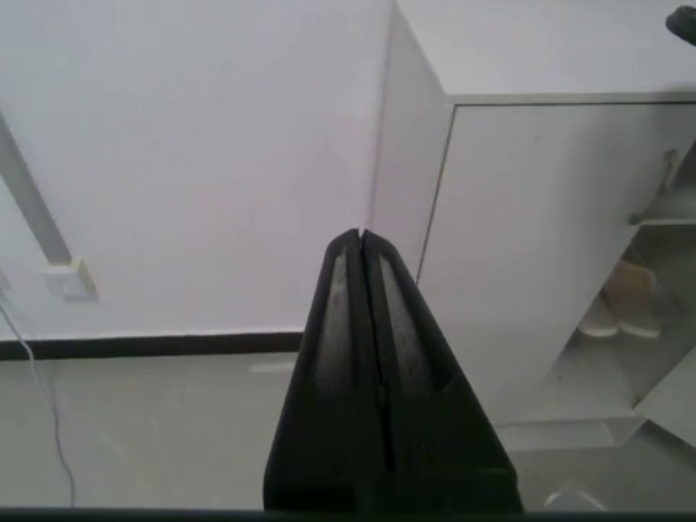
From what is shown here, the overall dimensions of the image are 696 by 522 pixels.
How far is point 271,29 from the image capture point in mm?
601

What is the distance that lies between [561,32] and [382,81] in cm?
24.6

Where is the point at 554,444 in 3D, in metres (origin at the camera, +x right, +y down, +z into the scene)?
(0.409, 0.365, 0.969)

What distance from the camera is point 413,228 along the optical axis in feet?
1.727

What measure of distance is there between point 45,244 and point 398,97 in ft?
2.028

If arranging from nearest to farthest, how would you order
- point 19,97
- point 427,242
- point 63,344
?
point 427,242 < point 19,97 < point 63,344

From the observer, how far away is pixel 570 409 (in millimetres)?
883

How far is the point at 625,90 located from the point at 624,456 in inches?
33.32

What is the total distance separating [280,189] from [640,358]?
27.78 inches

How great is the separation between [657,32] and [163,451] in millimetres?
975

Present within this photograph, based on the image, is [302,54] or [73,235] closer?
[302,54]

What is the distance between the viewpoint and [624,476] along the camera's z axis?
0.952 m

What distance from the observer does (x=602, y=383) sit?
0.925m

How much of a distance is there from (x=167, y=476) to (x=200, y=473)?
62 mm

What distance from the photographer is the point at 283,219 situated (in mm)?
805

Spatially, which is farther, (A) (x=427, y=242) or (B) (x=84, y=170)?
(B) (x=84, y=170)

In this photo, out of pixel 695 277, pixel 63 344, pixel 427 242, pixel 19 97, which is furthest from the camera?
pixel 63 344

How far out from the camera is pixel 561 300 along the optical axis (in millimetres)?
603

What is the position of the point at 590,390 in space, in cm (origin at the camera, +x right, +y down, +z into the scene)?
(45.1, 24.3, 91.5)

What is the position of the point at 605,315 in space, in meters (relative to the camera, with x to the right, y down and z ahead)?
(0.395, 0.084, 0.759)

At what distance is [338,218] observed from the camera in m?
0.815

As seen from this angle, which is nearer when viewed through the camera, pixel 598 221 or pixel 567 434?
pixel 598 221

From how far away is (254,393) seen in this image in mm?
986
